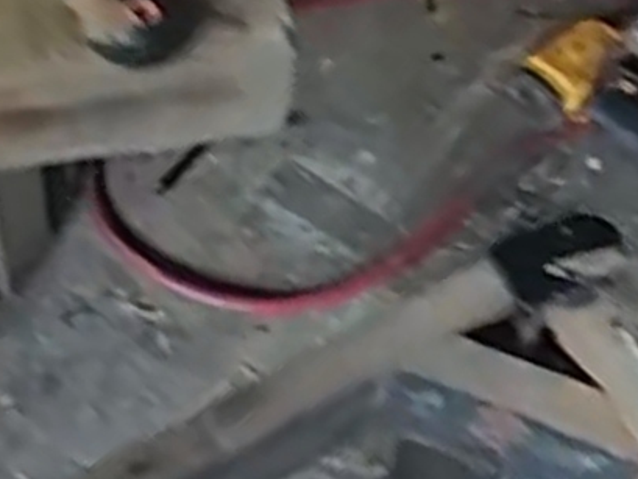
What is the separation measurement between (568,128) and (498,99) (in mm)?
67

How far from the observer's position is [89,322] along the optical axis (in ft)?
3.111

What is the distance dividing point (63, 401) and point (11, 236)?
0.418 feet

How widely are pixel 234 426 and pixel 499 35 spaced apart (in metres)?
0.747

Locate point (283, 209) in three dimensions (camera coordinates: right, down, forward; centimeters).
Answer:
(-2.9, -2.4, 100.9)

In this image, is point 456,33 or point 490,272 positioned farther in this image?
point 456,33

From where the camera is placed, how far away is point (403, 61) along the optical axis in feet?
3.684

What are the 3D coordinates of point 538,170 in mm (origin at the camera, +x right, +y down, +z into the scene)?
(182, -58, 1051)

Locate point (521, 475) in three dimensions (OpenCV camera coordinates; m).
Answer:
(0.085, 0.099, 0.544)

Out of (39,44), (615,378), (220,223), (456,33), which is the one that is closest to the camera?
(39,44)

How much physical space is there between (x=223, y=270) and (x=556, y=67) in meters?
0.321

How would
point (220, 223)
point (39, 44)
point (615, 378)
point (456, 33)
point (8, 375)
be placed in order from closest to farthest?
point (39, 44) → point (615, 378) → point (8, 375) → point (220, 223) → point (456, 33)

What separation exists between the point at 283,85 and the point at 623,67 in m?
0.682

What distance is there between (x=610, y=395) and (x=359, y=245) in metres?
0.508

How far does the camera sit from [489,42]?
44.83 inches

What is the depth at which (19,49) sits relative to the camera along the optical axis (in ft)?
1.462

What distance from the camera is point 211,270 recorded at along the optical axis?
101.8 centimetres

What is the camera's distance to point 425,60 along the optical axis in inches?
44.63

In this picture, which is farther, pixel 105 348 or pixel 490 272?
pixel 105 348

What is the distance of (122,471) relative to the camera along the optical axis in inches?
18.25

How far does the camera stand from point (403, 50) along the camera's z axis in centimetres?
112.7

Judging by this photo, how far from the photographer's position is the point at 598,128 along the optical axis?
41.39 inches

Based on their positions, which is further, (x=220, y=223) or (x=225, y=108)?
(x=220, y=223)
